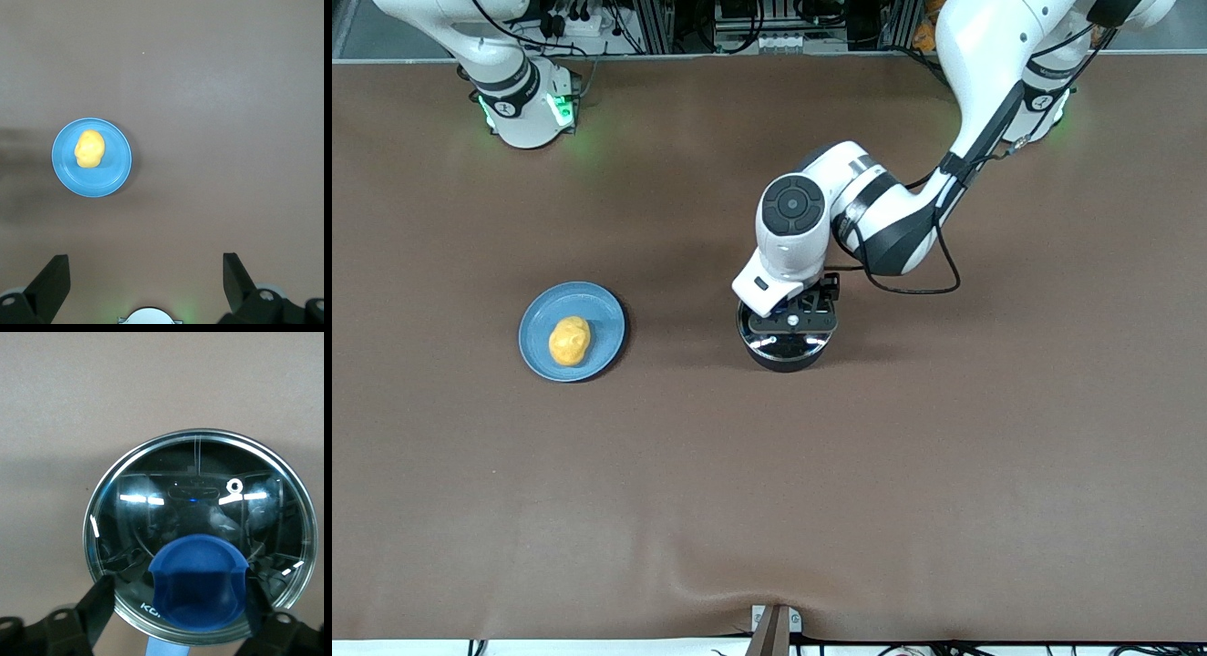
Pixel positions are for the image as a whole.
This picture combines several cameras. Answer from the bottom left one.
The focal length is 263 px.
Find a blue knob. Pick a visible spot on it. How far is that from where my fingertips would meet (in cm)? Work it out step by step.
Where the fingertips would meet: at (180, 595), depth ≈ 16.4 cm
Blue knob: at (198, 585), depth ≈ 14.8 cm
Forward = object depth − fingertip depth = 14.8 − 16.4 = -1.6 cm
Right of the fingertips ≈ 1.1 cm
Down from the fingertips ≈ -1.2 cm
Straight-line distance = √(forward² + right² + down²) = √((-1.6)² + 1.1² + (-1.2)²) = 2.3 cm
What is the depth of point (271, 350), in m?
0.236
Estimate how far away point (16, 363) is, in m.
0.243
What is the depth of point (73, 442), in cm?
25.9
